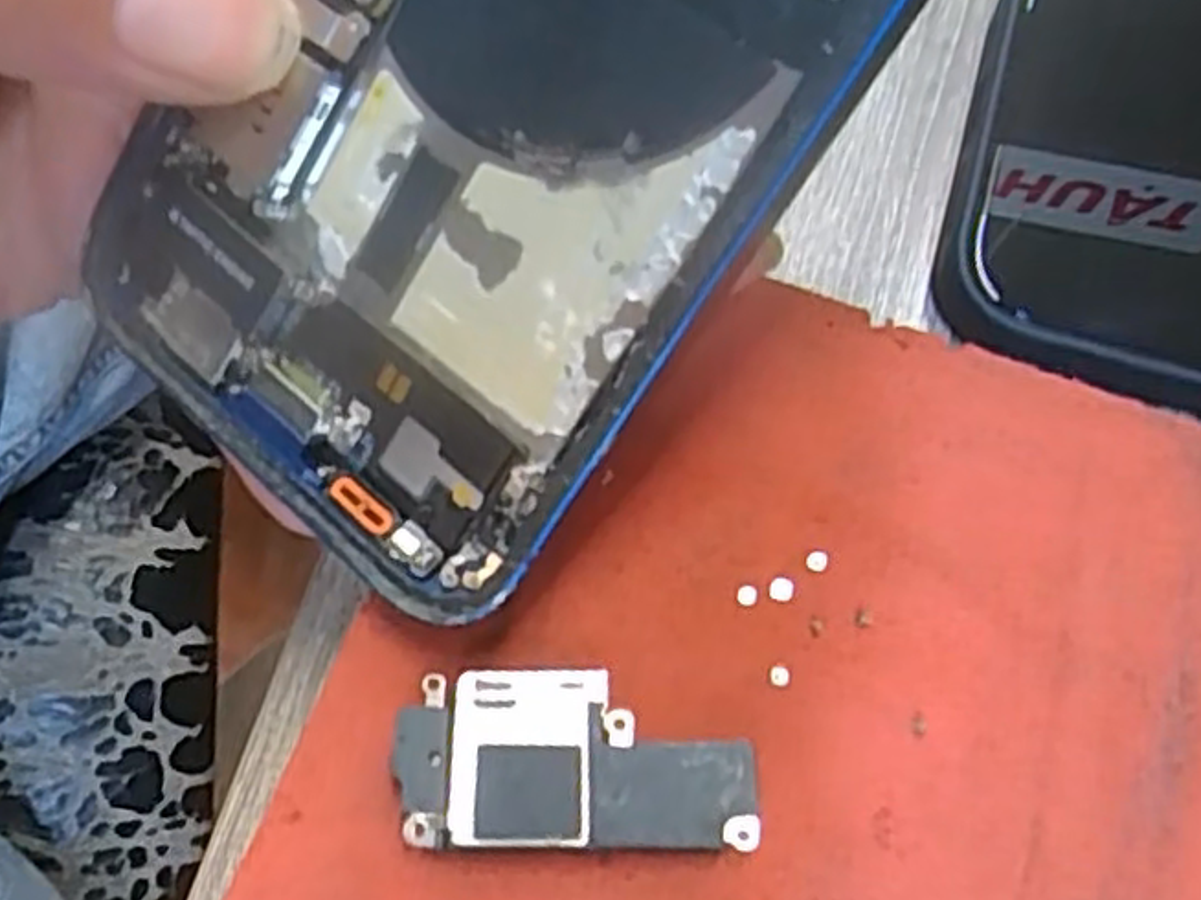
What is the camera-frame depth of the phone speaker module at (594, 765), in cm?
12.4
